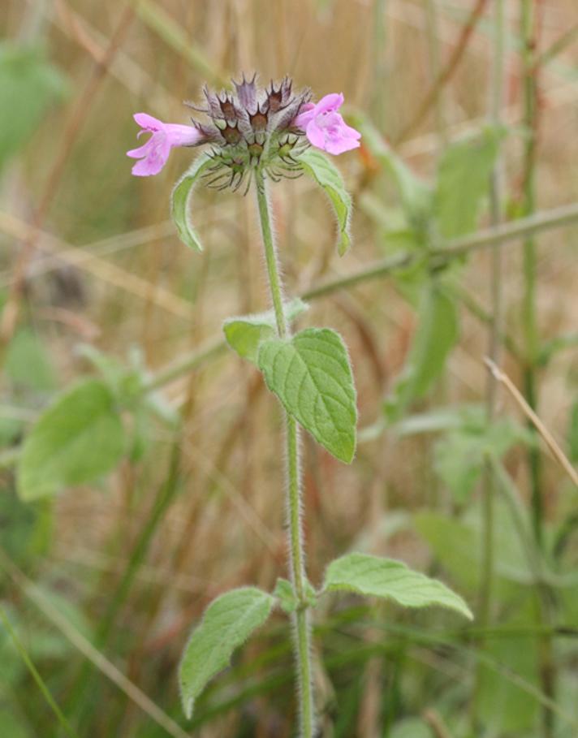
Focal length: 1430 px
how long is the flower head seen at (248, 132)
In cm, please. 4.7 centimetres
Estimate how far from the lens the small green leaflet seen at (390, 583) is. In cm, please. 30.7 centimetres
